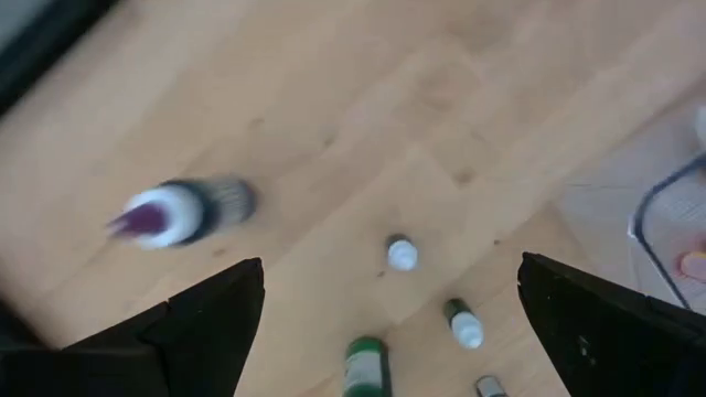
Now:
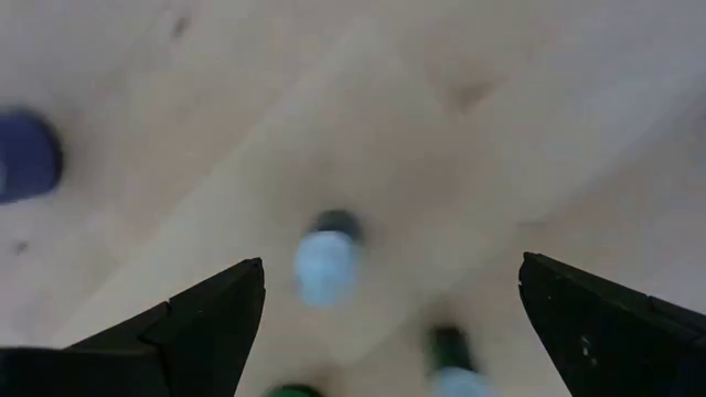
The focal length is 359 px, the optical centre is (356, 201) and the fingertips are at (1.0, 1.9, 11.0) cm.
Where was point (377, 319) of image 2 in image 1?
[418, 294]
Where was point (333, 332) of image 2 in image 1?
[393, 302]
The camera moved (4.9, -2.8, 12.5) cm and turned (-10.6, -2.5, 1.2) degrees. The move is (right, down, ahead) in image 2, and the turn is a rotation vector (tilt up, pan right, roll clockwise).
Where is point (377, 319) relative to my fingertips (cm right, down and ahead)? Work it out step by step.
In image 1: (418, 294)
Lens distortion: small
With the camera's turn undone = (418, 294) rotated by (10.6, 2.5, -1.2) degrees = (433, 225)
Disparity in y = 225 - 319 = -94 px
Pixels from centre = 225 - 201 = 24 px
Depth = (focal length · move down - pixels from centre · move ahead) / disparity = (359 · (-2.8) - 24 · 12.5) / (-94) = (-1005.2 - 300) / (-94) = -1305.2 / (-94) = 13.9 cm
Right of the camera = (x - centre x) · depth / focal length = (377 - 356) · 13.9 / 359 = 0.8 cm
Down from the camera = (y - centre y) · depth / focal length = (319 - 201) · 13.9 / 359 = 4.6 cm
From the fingertips = (right, down, depth) - fingertips = (0.8, 4.6, 13.9) - (1.0, 1.9, 11.0) = (-0.2, 2.7, 2.9) cm
Would closing now pinch that exact spot? no
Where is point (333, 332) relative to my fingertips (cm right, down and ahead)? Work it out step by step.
In image 1: (393, 302)
Lens distortion: small
With the camera's turn undone = (393, 302) rotated by (10.6, 2.5, -1.2) degrees = (409, 233)
Disparity in y = 233 - 332 = -99 px
Pixels from centre = 233 - 201 = 32 px
Depth = (focal length · move down - pixels from centre · move ahead) / disparity = (359 · (-2.8) - 32 · 12.5) / (-99) = (-1005.2 - 400) / (-99) = -1405.2 / (-99) = 14.2 cm
Right of the camera = (x - centre x) · depth / focal length = (333 - 356) · 14.2 / 359 = -0.9 cm
Down from the camera = (y - centre y) · depth / focal length = (332 - 201) · 14.2 / 359 = 5.2 cm
From the fingertips = (right, down, depth) - fingertips = (-0.9, 5.2, 14.2) - (1.0, 1.9, 11.0) = (-1.9, 3.3, 3.2) cm
Would closing now pinch that exact spot? no
